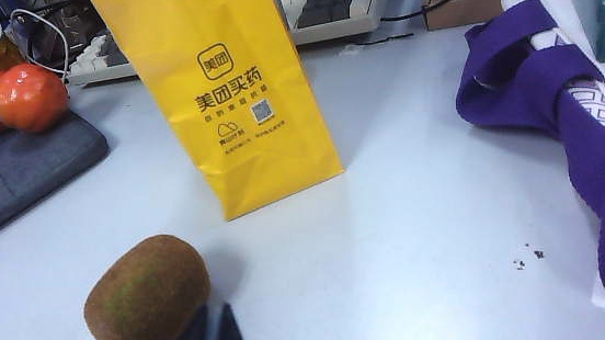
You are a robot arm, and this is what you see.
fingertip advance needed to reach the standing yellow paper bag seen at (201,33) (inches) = 8.6
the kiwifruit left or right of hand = left
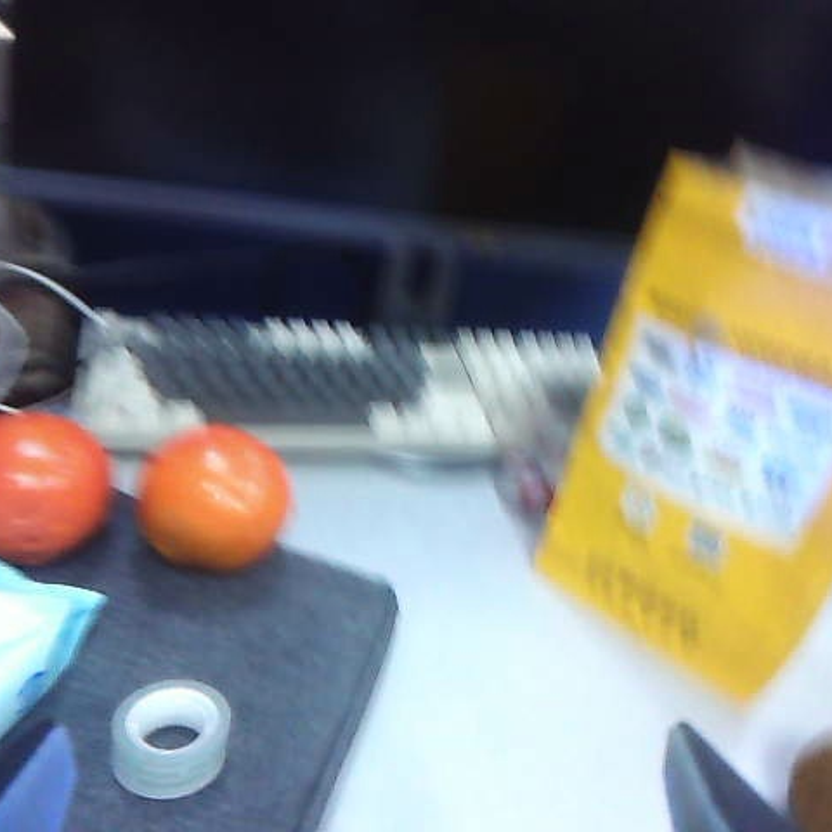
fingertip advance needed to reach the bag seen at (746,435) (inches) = 11.0
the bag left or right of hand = right
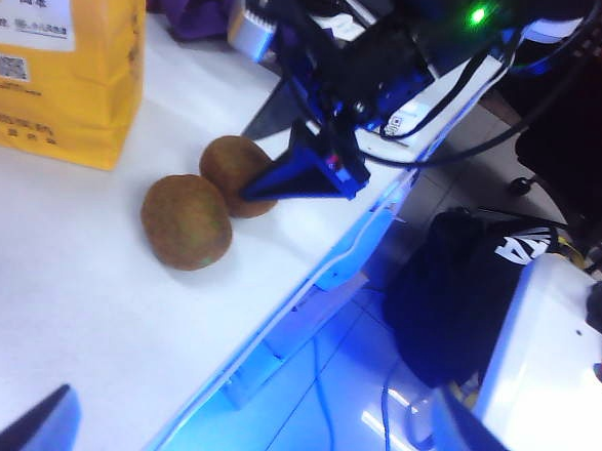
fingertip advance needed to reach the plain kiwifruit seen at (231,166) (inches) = 10.1
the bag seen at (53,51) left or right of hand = left
